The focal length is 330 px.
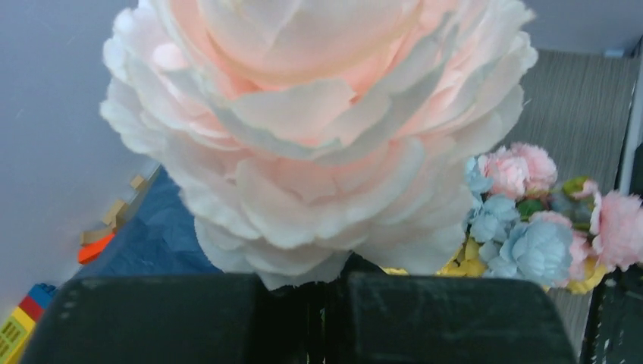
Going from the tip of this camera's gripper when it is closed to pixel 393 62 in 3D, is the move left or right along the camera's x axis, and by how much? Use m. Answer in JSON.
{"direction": "right", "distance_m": 0.017}

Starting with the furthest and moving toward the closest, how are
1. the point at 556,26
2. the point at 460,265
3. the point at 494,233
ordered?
1. the point at 556,26
2. the point at 460,265
3. the point at 494,233

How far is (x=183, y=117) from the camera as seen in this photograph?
64 mm

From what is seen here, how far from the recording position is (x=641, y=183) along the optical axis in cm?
39.7

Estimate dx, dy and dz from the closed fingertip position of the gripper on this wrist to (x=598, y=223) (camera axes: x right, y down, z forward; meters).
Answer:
(0.269, 0.020, 0.161)

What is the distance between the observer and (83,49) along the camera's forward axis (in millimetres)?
512

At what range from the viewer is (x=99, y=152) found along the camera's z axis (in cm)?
57.7

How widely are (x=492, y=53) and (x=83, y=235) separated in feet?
2.332

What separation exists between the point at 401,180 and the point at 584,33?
2.200ft

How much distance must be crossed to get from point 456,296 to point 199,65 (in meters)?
0.058

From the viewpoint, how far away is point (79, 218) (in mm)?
579

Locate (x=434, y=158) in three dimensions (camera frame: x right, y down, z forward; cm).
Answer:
(2.3, -0.5, 6.7)

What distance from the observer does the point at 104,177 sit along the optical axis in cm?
59.6

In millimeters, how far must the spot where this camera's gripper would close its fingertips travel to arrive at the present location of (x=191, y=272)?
331

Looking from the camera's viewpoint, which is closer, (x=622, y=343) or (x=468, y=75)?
(x=468, y=75)

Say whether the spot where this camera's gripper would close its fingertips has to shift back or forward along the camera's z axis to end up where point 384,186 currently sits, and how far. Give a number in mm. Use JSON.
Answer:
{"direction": "back", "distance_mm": 86}

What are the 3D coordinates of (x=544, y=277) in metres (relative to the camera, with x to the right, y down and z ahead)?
(0.201, 0.086, 0.292)

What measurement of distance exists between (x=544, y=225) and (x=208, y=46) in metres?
0.334

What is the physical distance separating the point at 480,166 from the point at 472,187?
1.92 inches

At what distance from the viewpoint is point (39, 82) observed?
478mm

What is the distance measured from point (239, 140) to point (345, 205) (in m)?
0.024

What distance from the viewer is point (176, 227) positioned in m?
0.511

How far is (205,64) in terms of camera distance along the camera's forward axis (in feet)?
0.202

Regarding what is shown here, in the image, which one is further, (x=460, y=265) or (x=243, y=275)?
(x=460, y=265)

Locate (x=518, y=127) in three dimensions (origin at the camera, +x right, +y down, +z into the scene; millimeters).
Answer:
(292, -82, 482)

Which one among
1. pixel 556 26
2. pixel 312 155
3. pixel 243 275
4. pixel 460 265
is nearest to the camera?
pixel 243 275

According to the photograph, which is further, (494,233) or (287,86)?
(494,233)
